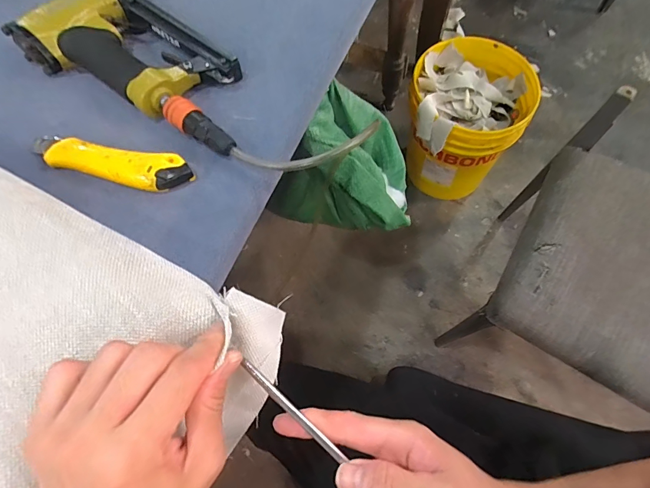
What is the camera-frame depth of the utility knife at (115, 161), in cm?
34.6
